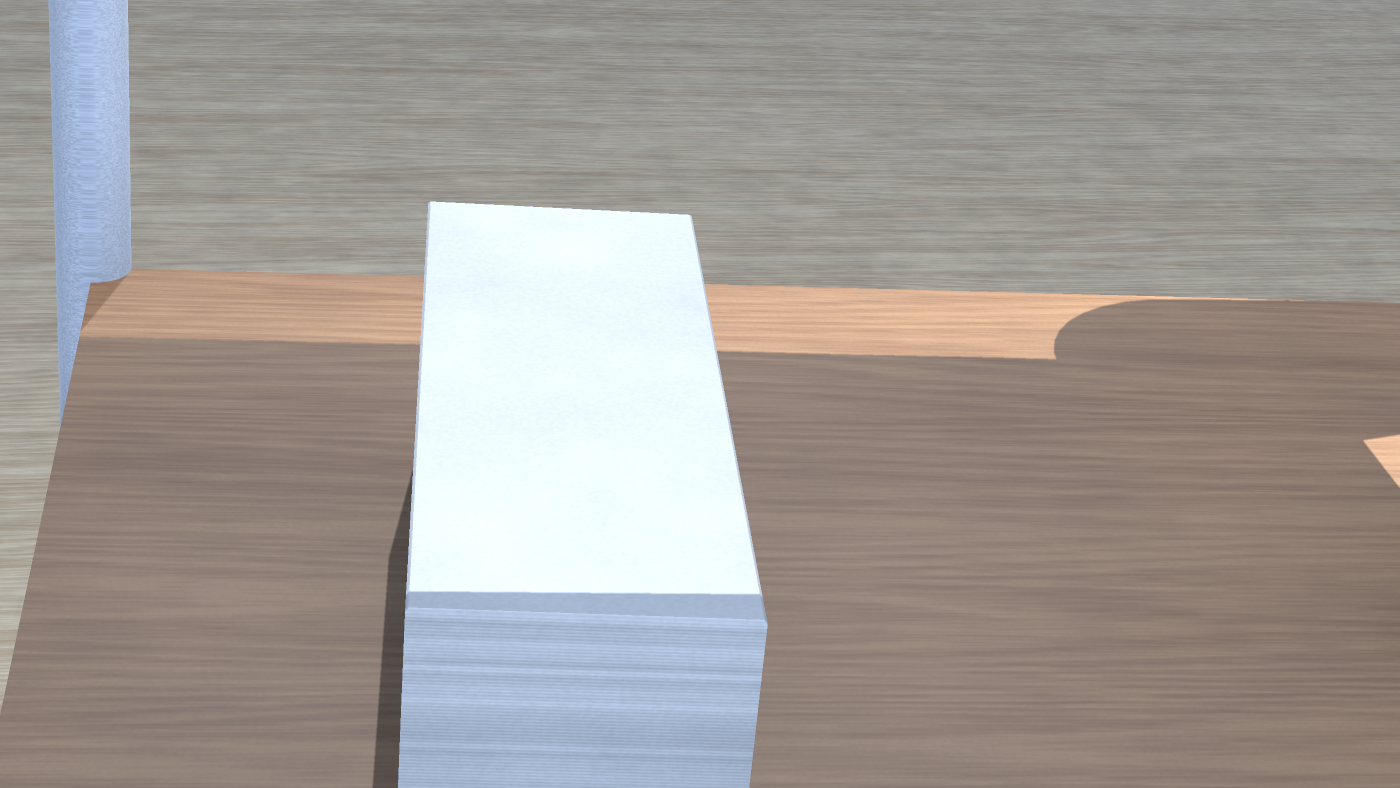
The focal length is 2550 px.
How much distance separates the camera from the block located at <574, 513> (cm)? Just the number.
34.6
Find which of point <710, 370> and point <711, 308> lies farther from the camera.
point <711, 308>
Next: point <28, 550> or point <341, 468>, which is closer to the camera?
point <341, 468>
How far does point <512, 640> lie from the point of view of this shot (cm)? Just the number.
32.3
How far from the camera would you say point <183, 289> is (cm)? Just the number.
51.7
